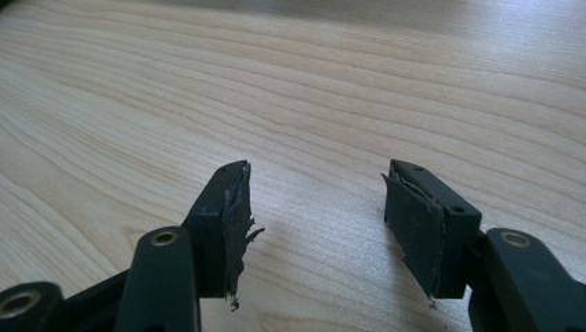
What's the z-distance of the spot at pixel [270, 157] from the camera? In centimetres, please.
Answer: Its depth is about 13.6 cm.
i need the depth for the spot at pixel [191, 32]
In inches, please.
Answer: About 7.9 in.
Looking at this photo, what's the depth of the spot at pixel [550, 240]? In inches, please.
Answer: Approximately 3.8 in.
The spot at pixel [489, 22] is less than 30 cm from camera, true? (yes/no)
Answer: yes
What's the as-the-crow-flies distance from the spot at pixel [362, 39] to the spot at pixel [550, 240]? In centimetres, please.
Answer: Around 12.2 cm, point to point.
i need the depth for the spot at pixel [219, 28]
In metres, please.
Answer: Its depth is about 0.196 m.
